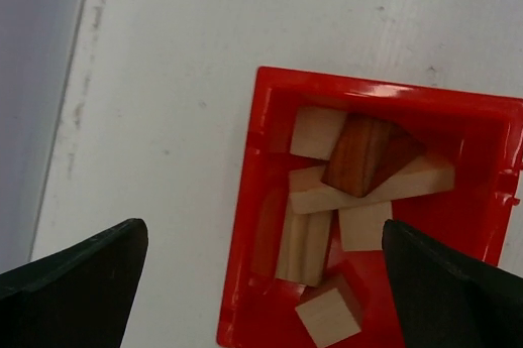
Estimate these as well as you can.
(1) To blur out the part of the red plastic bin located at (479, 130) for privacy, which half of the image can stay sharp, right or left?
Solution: left
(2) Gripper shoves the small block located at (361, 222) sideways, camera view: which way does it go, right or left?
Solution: right
